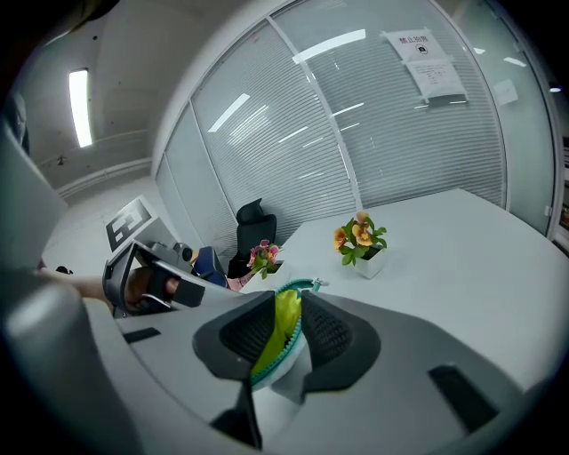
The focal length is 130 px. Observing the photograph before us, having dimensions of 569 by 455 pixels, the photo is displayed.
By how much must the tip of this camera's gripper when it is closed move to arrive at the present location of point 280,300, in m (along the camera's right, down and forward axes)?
(0.000, 0.016, 0.008)

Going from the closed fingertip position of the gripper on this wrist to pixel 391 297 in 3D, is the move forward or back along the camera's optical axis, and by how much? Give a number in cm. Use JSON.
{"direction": "forward", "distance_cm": 10.9}

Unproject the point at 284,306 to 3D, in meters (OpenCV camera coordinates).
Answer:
(-0.002, 0.073, 0.111)

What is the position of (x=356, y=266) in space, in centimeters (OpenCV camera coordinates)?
(16.9, 9.9, 29.9)

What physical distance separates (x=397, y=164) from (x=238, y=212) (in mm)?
1152

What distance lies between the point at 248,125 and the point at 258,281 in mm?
1025

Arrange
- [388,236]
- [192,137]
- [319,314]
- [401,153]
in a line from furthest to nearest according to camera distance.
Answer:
[192,137]
[401,153]
[388,236]
[319,314]

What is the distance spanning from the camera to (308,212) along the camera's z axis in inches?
35.98

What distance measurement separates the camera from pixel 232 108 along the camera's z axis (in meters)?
0.822

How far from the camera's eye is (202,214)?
1571 mm

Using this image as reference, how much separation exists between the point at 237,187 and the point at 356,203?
0.948m

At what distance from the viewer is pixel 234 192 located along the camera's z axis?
1.158m

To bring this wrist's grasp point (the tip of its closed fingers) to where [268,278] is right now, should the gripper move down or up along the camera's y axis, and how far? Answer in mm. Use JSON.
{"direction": "down", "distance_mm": 104}

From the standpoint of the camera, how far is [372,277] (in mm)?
286

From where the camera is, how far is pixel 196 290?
0.291 ft

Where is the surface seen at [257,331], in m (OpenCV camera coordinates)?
(-0.021, 0.072, 0.077)

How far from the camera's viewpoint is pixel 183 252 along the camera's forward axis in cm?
14.3

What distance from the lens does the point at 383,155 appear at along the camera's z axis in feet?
1.918

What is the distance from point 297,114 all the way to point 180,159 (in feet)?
5.271

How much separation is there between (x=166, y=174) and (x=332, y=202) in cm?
253.2

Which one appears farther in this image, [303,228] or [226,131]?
[226,131]

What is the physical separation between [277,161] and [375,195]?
0.655m

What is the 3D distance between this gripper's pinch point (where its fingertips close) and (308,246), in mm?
488

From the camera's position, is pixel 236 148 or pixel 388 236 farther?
pixel 236 148

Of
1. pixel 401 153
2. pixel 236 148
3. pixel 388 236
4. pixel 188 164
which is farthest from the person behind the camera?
pixel 188 164

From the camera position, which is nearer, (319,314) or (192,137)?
(319,314)

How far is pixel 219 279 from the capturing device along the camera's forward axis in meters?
0.975
